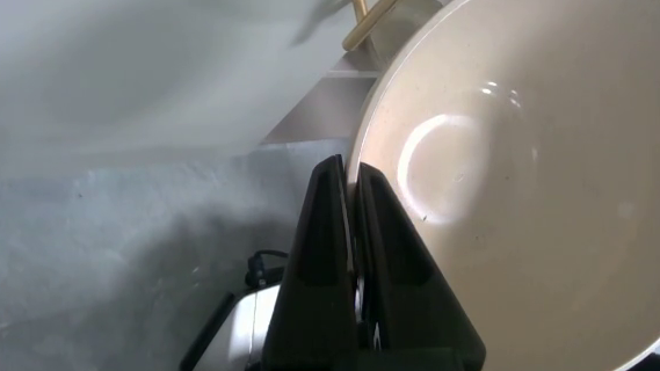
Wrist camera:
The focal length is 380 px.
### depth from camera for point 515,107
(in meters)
Around 0.166 meters.

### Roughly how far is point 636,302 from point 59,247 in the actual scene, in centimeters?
About 74.8 centimeters, straight-line.

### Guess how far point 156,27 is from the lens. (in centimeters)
Around 25.7 centimeters.

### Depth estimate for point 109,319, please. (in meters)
That's 0.654 meters.

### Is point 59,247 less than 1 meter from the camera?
Yes

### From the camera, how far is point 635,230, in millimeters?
Somewhere near 159 millimeters.

